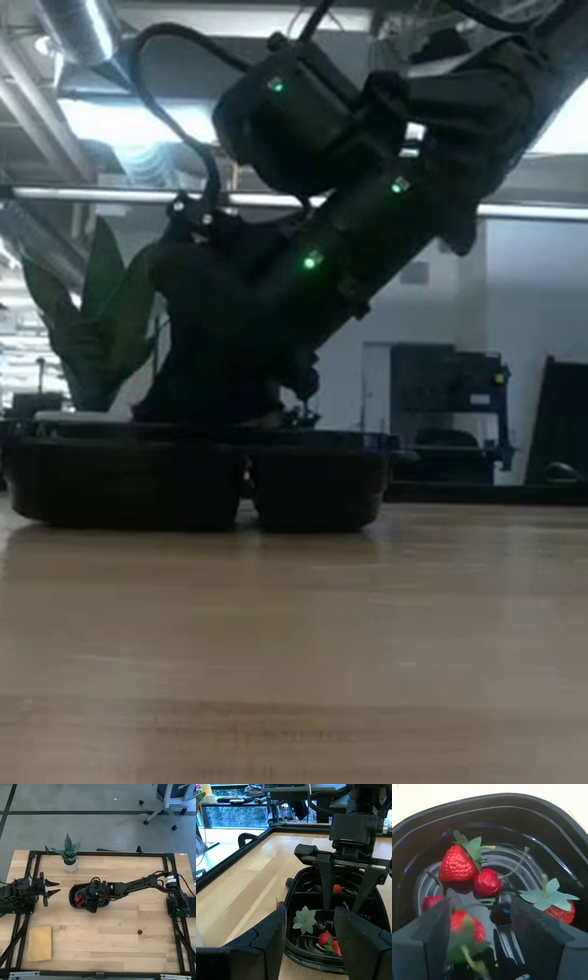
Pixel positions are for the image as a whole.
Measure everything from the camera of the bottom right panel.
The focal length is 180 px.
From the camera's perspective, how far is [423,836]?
136mm

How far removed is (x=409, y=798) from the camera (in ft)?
0.654

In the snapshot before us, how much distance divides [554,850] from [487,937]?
0.087m

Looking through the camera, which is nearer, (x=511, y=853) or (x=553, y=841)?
(x=553, y=841)

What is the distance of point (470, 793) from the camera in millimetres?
211

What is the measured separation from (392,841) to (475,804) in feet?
0.233

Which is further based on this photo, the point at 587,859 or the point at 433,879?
the point at 433,879

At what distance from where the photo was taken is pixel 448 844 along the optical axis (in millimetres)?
151

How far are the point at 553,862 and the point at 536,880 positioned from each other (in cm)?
2.1

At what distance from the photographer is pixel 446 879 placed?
147mm

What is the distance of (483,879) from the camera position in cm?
14.4

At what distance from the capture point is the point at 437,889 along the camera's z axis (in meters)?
0.153

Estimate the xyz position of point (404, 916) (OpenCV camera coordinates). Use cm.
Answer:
(-6.4, 2.6, 12.4)

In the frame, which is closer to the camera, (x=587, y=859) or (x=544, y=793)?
(x=587, y=859)

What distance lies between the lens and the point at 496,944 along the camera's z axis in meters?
0.142

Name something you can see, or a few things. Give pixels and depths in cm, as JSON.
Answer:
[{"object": "strawberry", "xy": [465, 928], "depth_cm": 12.5}, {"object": "round red berry", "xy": [487, 883], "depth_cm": 14.4}, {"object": "produce", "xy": [455, 865], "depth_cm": 14.1}]

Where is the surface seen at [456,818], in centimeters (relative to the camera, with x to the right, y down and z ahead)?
(-2.8, -5.2, 14.1)
